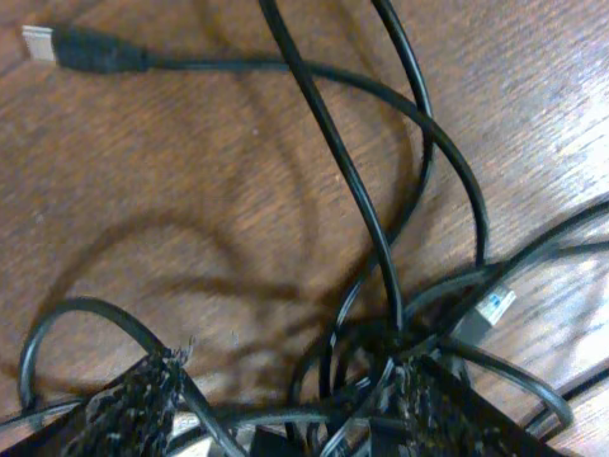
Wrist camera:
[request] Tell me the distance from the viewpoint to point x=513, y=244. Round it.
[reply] 0.13 meters
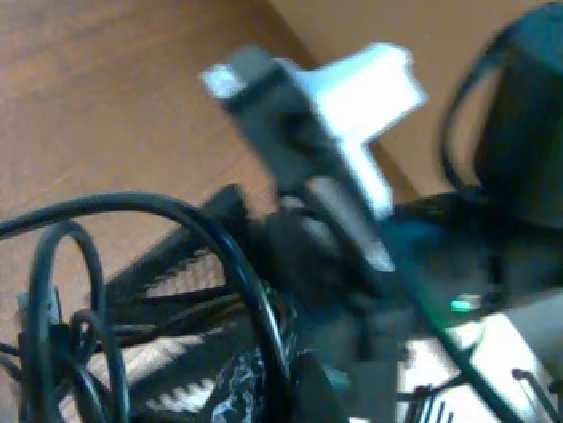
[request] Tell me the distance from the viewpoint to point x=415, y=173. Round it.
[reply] 0.96 meters
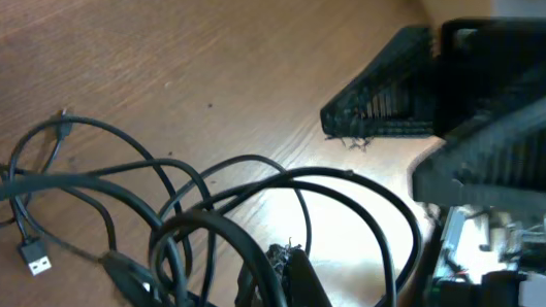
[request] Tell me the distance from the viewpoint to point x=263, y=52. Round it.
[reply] 0.44 meters
